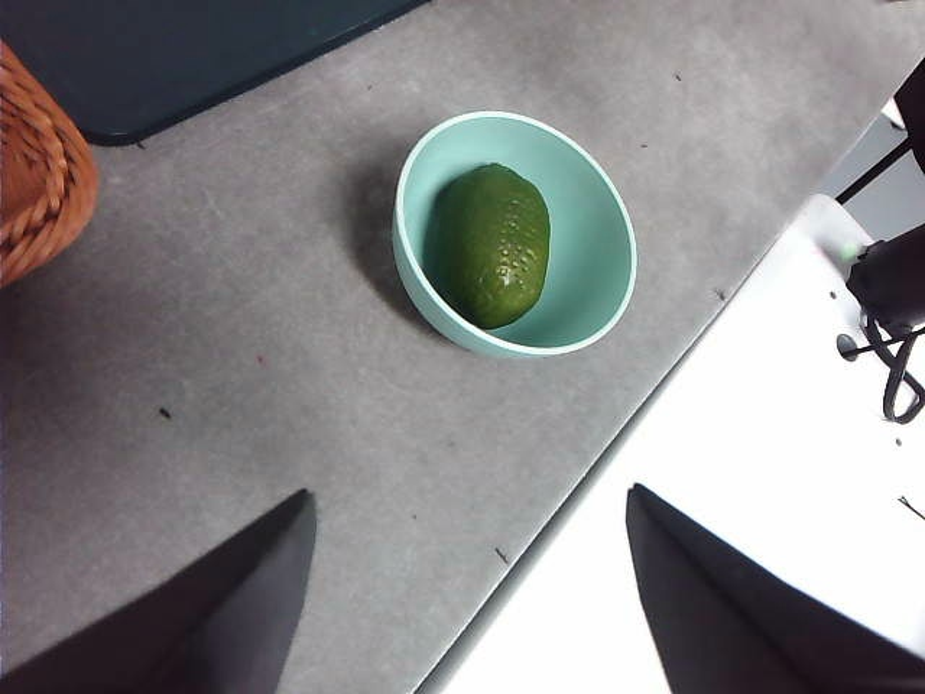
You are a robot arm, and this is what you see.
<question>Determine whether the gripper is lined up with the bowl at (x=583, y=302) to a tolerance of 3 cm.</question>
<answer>No.</answer>
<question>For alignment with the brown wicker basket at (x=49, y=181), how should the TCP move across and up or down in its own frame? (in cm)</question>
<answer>13.9 cm left; 4.7 cm up.</answer>
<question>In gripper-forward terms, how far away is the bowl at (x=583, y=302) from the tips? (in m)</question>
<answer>0.209 m.</answer>
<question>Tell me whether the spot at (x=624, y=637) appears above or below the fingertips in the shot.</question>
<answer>Below.</answer>
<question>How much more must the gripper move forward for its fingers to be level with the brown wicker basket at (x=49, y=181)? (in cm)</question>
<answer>11.6 cm.</answer>
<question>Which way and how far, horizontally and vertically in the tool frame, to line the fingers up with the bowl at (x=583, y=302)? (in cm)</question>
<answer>5.4 cm right; 2.2 cm down.</answer>
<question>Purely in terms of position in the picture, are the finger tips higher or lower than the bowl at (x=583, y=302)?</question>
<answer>Lower.</answer>
